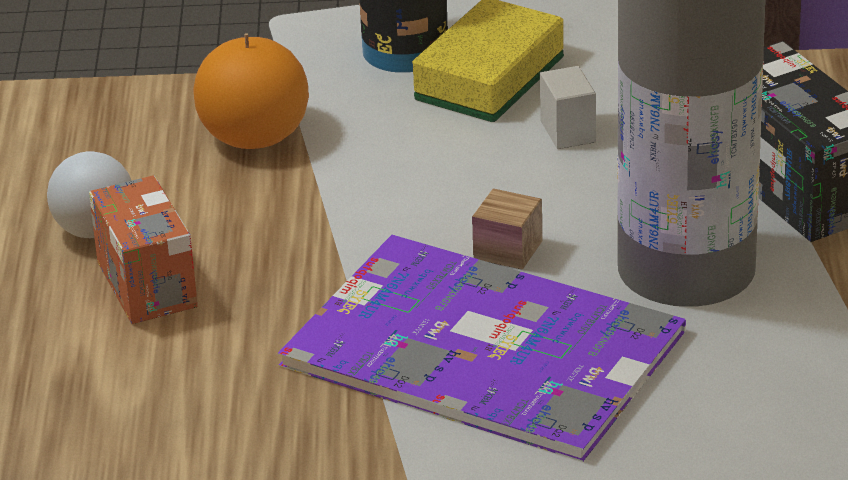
Query: How far into the scene is pixel (493, 82), counting from the camera?
A) 2.0 m
B) 0.4 m
C) 0.6 m
D) 1.1 m
Result: A
Query: How far into the scene is the cube at (507, 228), counting from the camera?
A) 1.8 m
B) 1.2 m
C) 0.5 m
D) 0.8 m
Result: A
Query: How far into the scene is the box at (803, 144), counting from the camera?
A) 1.8 m
B) 2.8 m
C) 4.3 m
D) 1.2 m
Result: A
Query: How far into the scene is pixel (474, 392), counting from the camera?
A) 0.8 m
B) 3.5 m
C) 1.7 m
Result: C
